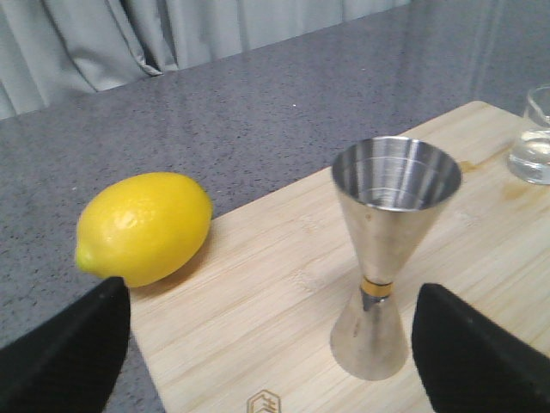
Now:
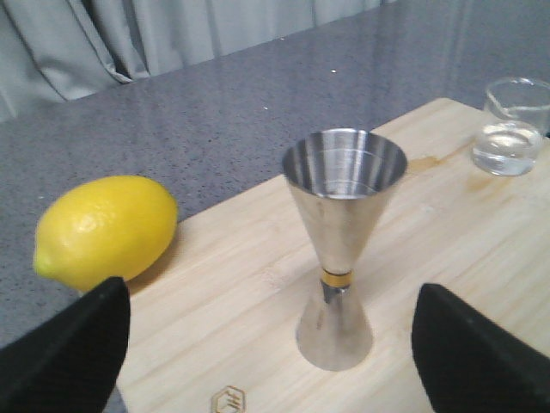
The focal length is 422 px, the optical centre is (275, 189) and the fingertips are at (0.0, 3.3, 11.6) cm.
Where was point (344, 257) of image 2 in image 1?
[388, 268]
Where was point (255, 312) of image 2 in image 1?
[289, 315]
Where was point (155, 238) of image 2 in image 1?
[192, 236]
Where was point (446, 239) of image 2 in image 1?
[482, 249]
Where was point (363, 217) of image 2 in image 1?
[413, 230]
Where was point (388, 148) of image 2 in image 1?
[442, 160]
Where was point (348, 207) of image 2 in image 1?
[398, 219]
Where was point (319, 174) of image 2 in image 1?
[366, 181]
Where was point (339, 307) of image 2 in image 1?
[378, 316]
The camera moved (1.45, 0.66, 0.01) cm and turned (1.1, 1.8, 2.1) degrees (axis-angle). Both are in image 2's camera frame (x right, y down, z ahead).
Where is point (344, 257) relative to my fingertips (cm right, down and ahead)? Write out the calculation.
Match in image 1: (388, 268)
Lens distortion: small
With the camera's turn undone = (388, 268) rotated by (-1.1, -1.8, -2.1) degrees = (377, 272)
Disparity in x = 377 − 344 = 33 px
Pixels from centre = 377 − 275 = 102 px
Depth = (focal length × move right − pixels from centre × move ahead) / disparity = (422 × 1.45 − 102 × 0.01) / 33 = (611.9 − 1.02) / 33 = 610.88 / 33 = 18.5 cm
Right of the camera = (x − centre x) × depth / focal length = (344 − 275) × 18.5 / 422 = 3.0 cm
Down from the camera = (y − centre y) × depth / focal length = (257 − 189) × 18.5 / 422 = 3.0 cm
Offset = (right, down, depth) − fingertips = (3.0, 3.0, 18.5) − (0.0, 3.3, 11.6) = (3.0, -0.3, 6.9) cm
Would closing now pinch that exact spot? no
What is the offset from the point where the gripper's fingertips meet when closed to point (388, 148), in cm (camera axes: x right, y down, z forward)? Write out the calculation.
Match in image 1: (442, 160)
Lens distortion: small
With the camera's turn undone = (442, 160) rotated by (-1.1, -1.8, -2.1) degrees = (426, 163)
Disparity in x = 426 − 388 = 38 px
Pixels from centre = 426 − 275 = 151 px
Depth = (focal length × move right − pixels from centre × move ahead) / disparity = (422 × 1.45 − 151 × 0.01) / 38 = (611.9 − 1.51) / 38 = 610.39 / 38 = 16.1 cm
Right of the camera = (x − centre x) × depth / focal length = (388 − 275) × 16.1 / 422 = 4.3 cm
Down from the camera = (y − centre y) × depth / focal length = (148 − 189) × 16.1 / 422 = -1.6 cm
Offset = (right, down, depth) − fingertips = (4.3, -1.6, 16.1) − (0.0, 3.3, 11.6) = (4.3, -4.9, 4.5) cm
Would closing now pinch that exact spot? no
